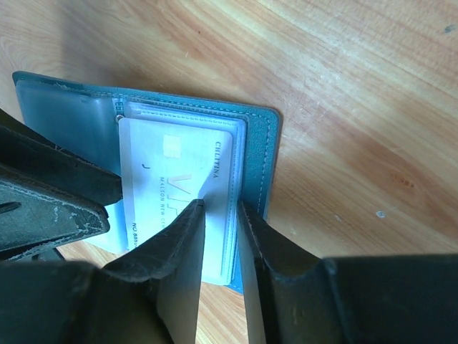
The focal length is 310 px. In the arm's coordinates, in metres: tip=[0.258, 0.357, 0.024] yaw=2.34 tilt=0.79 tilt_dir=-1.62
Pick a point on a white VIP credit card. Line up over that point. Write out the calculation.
White VIP credit card: at (177, 157)
Spot straight below the gripper: (215, 205)
Gap right in the image ~ -0.018 m
Gap up in the image ~ 0.023 m
Image right, in the arm's axes = (cos(yaw), sin(yaw)) = (cos(2.34), sin(2.34)) = (-0.696, 0.718)
Image up, in the arm's axes = (-sin(yaw), cos(yaw)) = (-0.718, -0.696)
Move = gap right * image right + gap up * image up = -0.018 * (-0.696, 0.718) + 0.023 * (-0.718, -0.696) = (-0.004, -0.029) m
New position = tip + move = (0.258, 0.357) + (-0.004, -0.029) = (0.254, 0.328) m
Distance to move = sqrt((-0.004)**2 + (-0.029)**2) = 0.029 m
Lined up before moving (within 0.02 m)? 0.029 >= 0.02, so no
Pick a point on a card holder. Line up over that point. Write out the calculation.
Card holder: at (72, 110)
Spot straight below the gripper: (215, 205)
Gap right in the image ~ -0.074 m
Gap up in the image ~ 0.044 m
Image right, in the arm's axes = (cos(yaw), sin(yaw)) = (cos(2.34), sin(2.34)) = (-0.696, 0.718)
Image up, in the arm's axes = (-sin(yaw), cos(yaw)) = (-0.718, -0.696)
Move = gap right * image right + gap up * image up = -0.074 * (-0.696, 0.718) + 0.044 * (-0.718, -0.696) = (0.020, -0.084) m
New position = tip + move = (0.258, 0.357) + (0.020, -0.084) = (0.278, 0.273) m
Distance to move = sqrt(0.020**2 + (-0.084)**2) = 0.086 m
Lined up before moving (within 0.02 m)? 0.086 >= 0.02, so no
